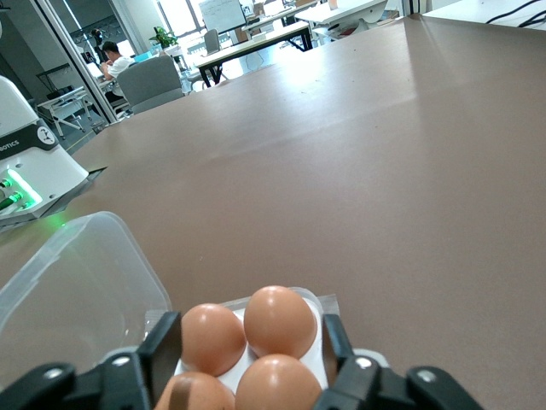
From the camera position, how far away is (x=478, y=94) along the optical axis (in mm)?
456

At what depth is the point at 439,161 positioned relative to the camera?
13.91 inches

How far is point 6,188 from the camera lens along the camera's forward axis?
616 millimetres

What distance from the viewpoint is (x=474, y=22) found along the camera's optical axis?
2.535 feet

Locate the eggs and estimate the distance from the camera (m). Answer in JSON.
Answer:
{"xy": [281, 321], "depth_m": 0.182}

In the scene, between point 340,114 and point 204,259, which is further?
point 340,114

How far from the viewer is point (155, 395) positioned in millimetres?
122

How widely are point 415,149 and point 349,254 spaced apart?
18.6cm

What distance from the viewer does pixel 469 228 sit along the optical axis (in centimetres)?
26.2

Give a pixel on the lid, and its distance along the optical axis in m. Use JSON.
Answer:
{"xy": [78, 283], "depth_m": 0.180}

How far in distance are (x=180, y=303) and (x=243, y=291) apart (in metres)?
0.063

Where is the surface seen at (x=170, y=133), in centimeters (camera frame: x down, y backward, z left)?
(-18.6, -84.5, 26.9)

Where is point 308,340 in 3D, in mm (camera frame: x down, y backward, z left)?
(76, -186, -19)

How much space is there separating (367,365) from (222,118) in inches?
29.64

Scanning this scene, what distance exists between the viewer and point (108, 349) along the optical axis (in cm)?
20.3

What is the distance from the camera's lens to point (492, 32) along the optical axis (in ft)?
2.187

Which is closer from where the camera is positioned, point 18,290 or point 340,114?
point 18,290

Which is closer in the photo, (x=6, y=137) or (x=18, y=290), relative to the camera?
(x=18, y=290)

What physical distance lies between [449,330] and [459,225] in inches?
3.97
